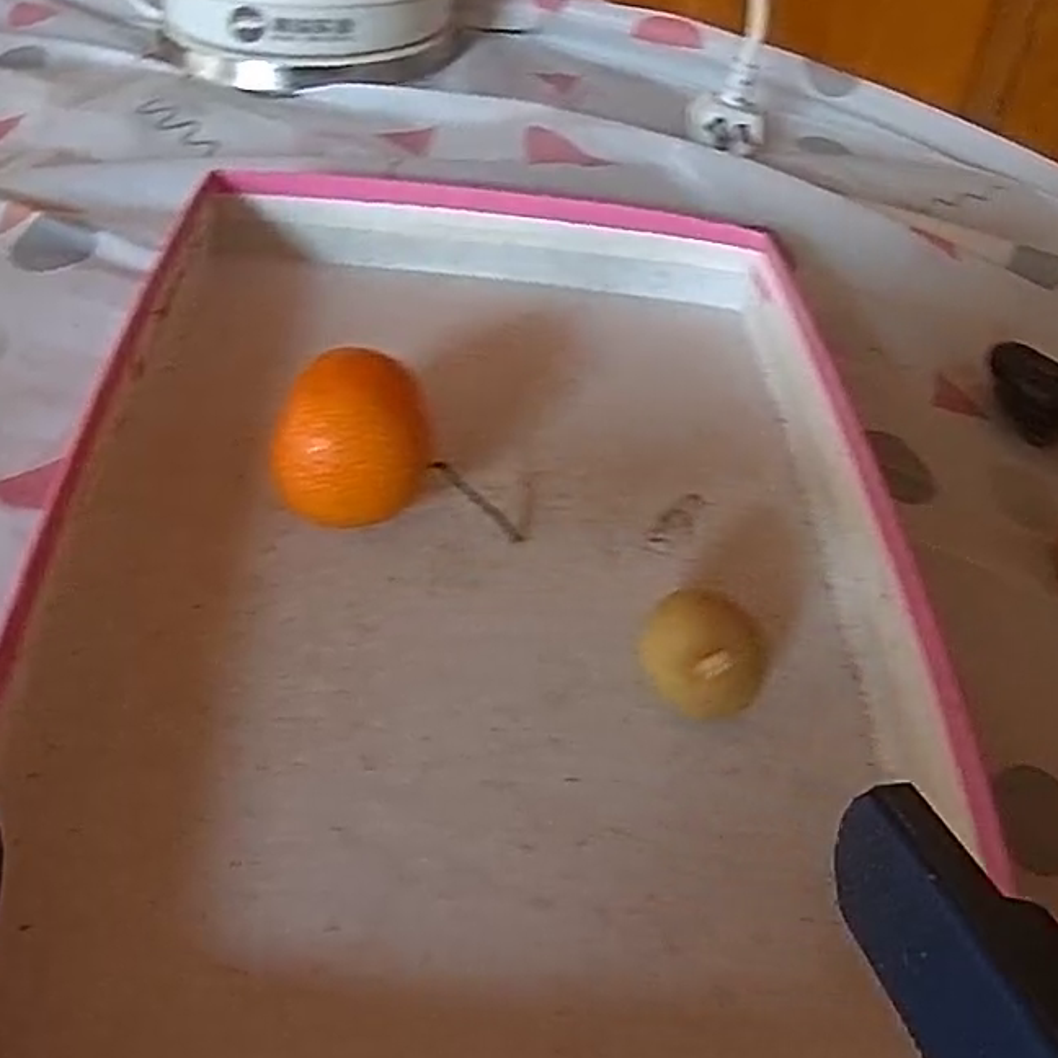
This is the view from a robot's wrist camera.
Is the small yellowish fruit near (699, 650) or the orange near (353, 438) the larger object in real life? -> the orange
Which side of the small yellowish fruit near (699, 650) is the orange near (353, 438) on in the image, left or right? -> left
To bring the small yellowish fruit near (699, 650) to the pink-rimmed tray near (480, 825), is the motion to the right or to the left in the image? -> left
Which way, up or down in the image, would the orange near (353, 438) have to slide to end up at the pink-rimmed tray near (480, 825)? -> down
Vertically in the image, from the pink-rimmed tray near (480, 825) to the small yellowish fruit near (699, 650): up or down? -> up
